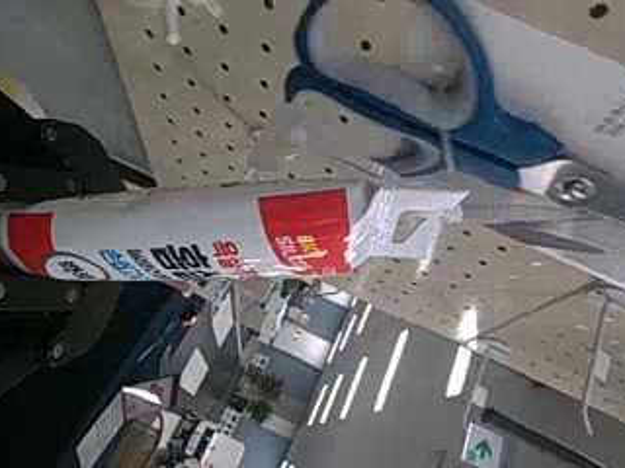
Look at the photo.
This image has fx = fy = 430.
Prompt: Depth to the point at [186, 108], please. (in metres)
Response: 0.339

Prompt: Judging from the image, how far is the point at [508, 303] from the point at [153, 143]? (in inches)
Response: 14.4

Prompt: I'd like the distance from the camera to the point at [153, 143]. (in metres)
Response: 0.412

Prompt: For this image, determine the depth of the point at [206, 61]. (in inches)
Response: 11.3

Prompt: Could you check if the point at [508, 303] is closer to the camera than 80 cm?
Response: Yes

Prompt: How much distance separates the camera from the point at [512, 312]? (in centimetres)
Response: 39.2

